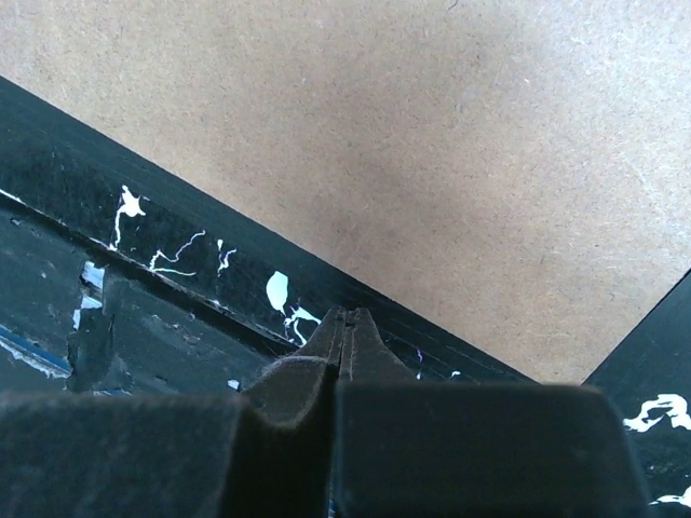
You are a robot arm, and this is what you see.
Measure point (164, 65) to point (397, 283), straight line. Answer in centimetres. 10.3 centimetres
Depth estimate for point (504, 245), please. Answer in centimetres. 14.5 centimetres
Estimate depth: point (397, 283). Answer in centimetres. 16.1 centimetres
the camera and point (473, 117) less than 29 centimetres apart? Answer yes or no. yes
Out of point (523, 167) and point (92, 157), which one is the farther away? point (92, 157)
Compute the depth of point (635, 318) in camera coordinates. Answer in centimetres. 14.5 centimetres
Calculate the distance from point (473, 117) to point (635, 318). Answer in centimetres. 8.4 centimetres
